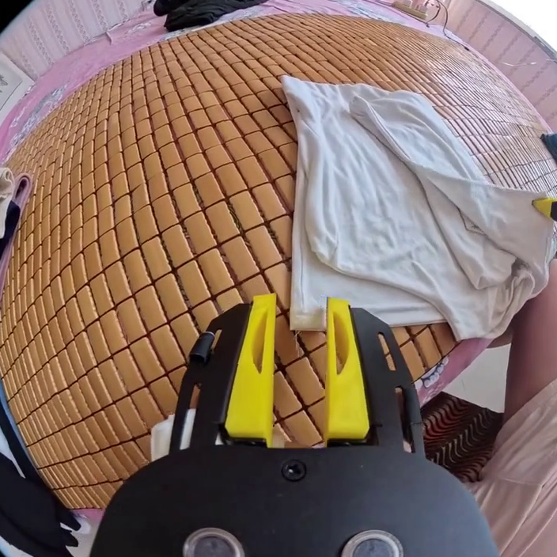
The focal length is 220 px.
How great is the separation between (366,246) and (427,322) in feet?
0.31

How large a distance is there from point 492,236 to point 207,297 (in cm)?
33.9

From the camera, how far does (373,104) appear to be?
24.4 cm

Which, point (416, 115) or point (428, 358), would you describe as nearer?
point (428, 358)

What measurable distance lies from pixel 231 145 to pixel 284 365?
22.9cm

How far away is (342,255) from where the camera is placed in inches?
7.58

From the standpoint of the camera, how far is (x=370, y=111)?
0.772 ft

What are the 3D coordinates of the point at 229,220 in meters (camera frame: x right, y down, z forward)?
(-0.045, -0.053, 0.199)

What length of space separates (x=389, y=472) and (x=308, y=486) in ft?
0.07

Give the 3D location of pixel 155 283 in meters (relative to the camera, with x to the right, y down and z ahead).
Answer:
(-0.113, 0.003, 0.189)

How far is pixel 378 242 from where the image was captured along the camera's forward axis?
0.20 meters

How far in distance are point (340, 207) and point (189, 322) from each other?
0.17m

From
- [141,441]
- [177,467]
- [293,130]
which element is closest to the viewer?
[177,467]

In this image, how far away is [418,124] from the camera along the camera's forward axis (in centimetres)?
23.8

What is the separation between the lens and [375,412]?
0.191ft

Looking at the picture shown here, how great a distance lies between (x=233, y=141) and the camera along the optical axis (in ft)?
0.73

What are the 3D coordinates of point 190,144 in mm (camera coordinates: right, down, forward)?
(-103, -153, 222)

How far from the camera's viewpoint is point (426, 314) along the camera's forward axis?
0.596 ft

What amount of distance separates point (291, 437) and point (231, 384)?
134 millimetres

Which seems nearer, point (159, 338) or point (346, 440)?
point (346, 440)

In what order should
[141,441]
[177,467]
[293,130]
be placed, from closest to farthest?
[177,467]
[141,441]
[293,130]

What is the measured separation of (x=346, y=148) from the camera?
0.22 meters

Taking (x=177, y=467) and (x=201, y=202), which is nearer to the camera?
(x=177, y=467)
